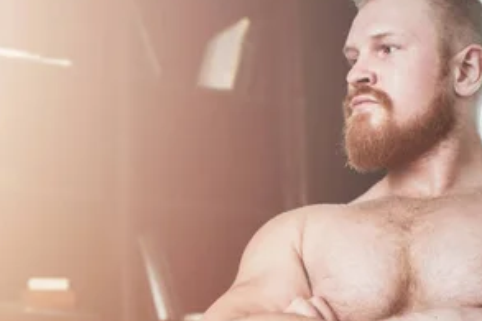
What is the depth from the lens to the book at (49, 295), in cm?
260.0
